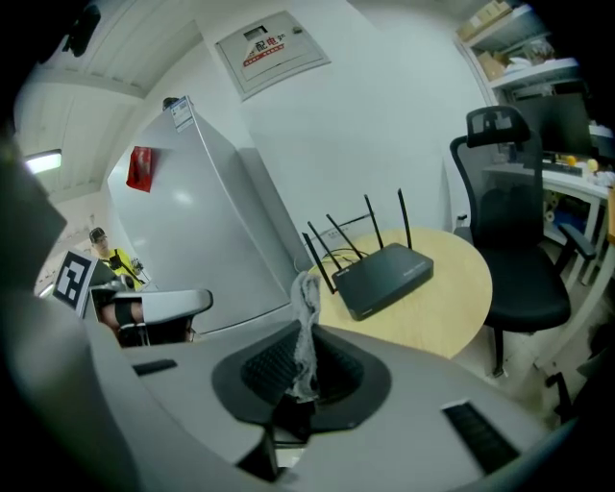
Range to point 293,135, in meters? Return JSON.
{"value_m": 0.599}
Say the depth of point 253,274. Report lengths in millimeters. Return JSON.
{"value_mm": 484}
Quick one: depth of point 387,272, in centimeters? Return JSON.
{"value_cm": 35.1}
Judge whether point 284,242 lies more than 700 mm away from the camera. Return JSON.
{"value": true}
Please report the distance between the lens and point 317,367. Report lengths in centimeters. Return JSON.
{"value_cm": 9.4}
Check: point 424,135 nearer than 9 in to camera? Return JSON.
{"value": false}
